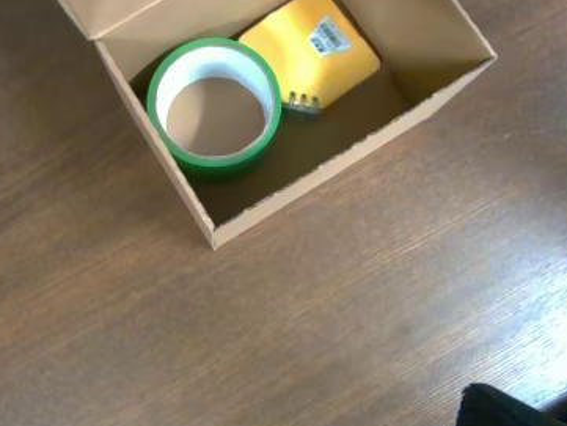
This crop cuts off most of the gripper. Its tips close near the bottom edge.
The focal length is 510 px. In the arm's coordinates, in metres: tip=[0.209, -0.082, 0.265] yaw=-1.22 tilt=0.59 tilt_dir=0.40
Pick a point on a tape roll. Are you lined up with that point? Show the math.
Tape roll: pixel (204, 58)
Where the gripper would land: (225, 328)
Gap right in the image ~ -0.016 m
Gap up in the image ~ 0.190 m
Image right, in the arm's axes = (cos(yaw), sin(yaw)) = (cos(-1.22), sin(-1.22)) = (0.344, -0.939)
Image up, in the arm's axes = (-sin(yaw), cos(yaw)) = (0.939, 0.344)
Move = gap right * image right + gap up * image up = -0.016 * (0.344, -0.939) + 0.190 * (0.939, 0.344) = (0.173, 0.080) m
New position = tip + move = (0.209, -0.082) + (0.173, 0.080) = (0.382, -0.002) m
Distance to move = sqrt(0.173**2 + 0.080**2) = 0.191 m
Lined up (within 0.02 m)? 0.191 >= 0.02, so no
